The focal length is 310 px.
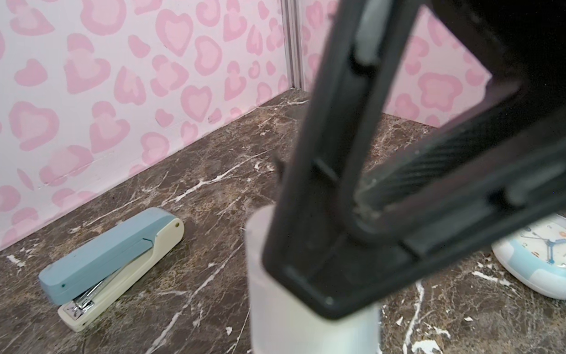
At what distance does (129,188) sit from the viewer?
0.547 m

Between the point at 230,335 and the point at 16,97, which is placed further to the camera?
the point at 16,97

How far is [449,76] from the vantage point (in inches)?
23.23

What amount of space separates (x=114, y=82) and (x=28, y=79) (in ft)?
0.360

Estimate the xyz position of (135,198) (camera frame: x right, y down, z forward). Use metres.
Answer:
(-0.236, 0.032, 0.524)

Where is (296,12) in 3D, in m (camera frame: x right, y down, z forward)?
(0.036, -0.376, 0.749)

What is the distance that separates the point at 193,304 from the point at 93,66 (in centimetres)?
38.9

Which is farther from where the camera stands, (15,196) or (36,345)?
(15,196)

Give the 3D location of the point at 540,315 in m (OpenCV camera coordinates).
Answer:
(0.267, 0.134, 0.293)

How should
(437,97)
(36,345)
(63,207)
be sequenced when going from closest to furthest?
(36,345)
(63,207)
(437,97)

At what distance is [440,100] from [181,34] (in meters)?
0.534

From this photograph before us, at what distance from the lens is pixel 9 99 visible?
0.457 m

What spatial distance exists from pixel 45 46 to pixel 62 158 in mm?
155

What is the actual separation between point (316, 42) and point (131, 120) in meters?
0.458

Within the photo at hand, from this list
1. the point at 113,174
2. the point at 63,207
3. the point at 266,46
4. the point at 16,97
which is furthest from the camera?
the point at 266,46

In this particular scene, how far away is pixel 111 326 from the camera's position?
35.4 cm

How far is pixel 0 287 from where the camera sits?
41.8 centimetres

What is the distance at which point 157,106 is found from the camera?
0.607m

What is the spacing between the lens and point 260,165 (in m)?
0.557

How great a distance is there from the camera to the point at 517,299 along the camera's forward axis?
308mm

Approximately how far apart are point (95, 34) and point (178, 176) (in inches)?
9.38

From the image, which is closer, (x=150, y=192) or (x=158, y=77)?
(x=150, y=192)

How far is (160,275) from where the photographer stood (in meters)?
0.398
